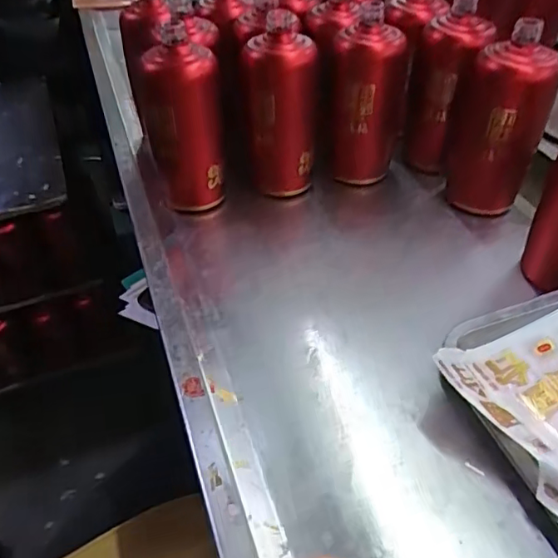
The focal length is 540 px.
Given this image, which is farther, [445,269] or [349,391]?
[445,269]

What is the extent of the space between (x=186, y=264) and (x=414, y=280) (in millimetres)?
231

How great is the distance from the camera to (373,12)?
0.581 metres

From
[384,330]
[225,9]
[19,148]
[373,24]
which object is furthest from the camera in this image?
[19,148]

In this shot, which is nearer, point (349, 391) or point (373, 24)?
point (349, 391)

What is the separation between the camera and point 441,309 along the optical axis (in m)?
0.486

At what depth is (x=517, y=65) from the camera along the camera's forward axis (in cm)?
52.6

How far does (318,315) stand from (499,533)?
0.723ft

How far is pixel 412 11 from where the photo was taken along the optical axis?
67.1 cm

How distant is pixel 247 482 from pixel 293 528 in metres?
0.044

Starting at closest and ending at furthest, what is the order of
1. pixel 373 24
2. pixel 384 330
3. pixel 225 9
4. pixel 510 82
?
1. pixel 384 330
2. pixel 510 82
3. pixel 373 24
4. pixel 225 9

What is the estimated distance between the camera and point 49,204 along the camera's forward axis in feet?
3.251

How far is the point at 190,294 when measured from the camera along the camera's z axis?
0.525 m

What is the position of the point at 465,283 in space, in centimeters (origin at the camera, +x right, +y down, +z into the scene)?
(17.6, 0.4, 51.3)

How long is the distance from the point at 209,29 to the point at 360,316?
388mm

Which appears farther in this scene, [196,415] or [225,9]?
[225,9]

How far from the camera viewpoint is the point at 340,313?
19.43 inches

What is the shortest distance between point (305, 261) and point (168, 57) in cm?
24.4

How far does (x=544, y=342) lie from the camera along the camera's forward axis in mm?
454

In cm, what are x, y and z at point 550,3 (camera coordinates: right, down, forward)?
(38.1, -38.6, 77.1)

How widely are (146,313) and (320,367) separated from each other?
1.557 ft

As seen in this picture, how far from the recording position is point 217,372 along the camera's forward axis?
446mm

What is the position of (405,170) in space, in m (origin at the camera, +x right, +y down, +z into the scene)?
(0.154, -0.133, 0.662)
